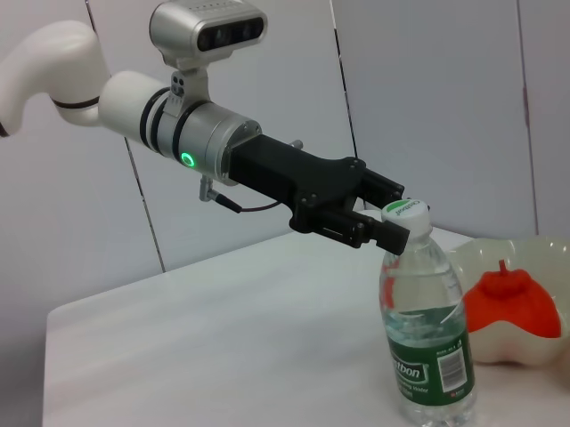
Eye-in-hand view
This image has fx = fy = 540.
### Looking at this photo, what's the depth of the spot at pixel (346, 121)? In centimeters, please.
100.8 centimeters

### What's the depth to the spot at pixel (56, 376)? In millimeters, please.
636 millimeters

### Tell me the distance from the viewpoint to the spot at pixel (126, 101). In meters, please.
0.442 meters

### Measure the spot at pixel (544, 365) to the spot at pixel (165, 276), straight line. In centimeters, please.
61.1 centimeters

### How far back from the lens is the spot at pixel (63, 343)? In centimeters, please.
72.3 centimeters

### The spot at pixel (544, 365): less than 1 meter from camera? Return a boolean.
true

